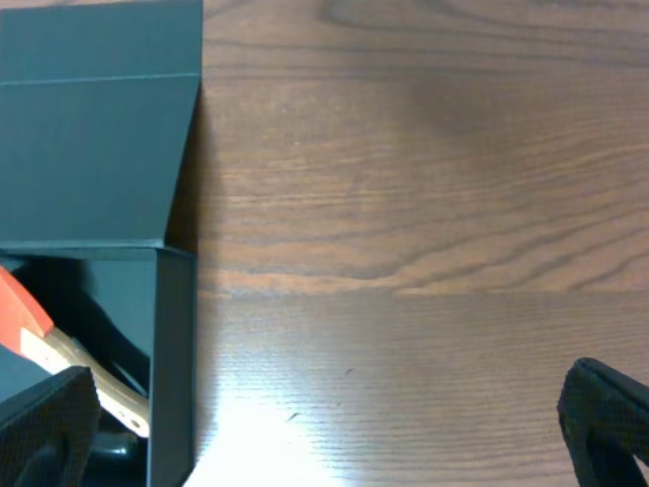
- Based on this photo, what's the distance between the spot at pixel <430, 58> and the spot at pixel <3, 260> (metres)? Roughly is fine.
- ~0.41 meters.
- Based on this photo, what's the distance between the spot at pixel <221, 39> and the spot at pixel <177, 240> (metres)? Roughly is fine.
- ~0.19 meters.
- Based on this photo, what's the distance between the spot at pixel <131, 127> and the spot at pixel <335, 238> (metres)? Roughly is fine.
- ~0.20 meters.
- Estimate the distance between the camera and the spot at pixel <335, 238>. Give it in metres. Roughly is fine.
- ~0.38 meters.
